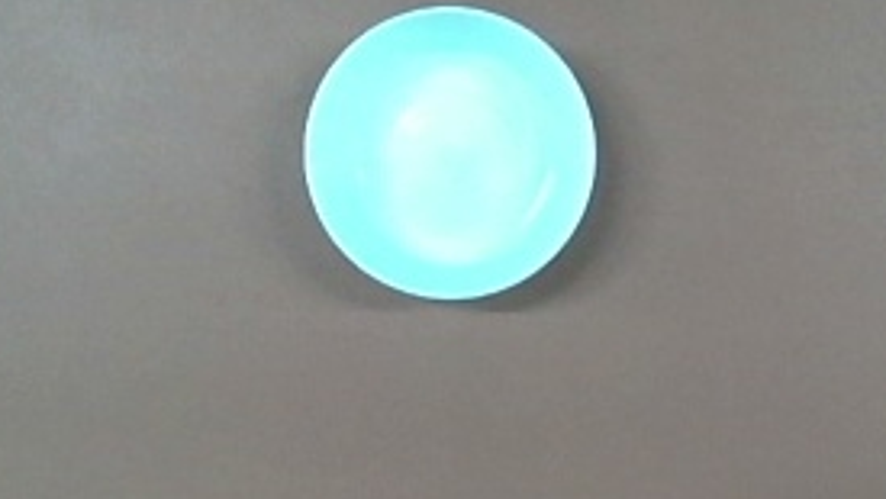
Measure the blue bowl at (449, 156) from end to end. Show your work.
True span ~ 12.3 cm
Endpoints: (451, 8), (451, 301)
Span in the image = 301 - 8 = 293 px
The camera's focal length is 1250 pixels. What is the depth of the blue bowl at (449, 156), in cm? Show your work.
Depth = focal length * true span / span in the image = 1250 * 12.3 / 293 = 52.5 cm
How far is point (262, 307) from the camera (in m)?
0.56
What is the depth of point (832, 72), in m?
0.55
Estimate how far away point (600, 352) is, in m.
0.56
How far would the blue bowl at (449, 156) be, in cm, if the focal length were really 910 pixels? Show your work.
Depth = focal length * true span / span in the image = 910 * 12.3 / 293 = 38.2 cm
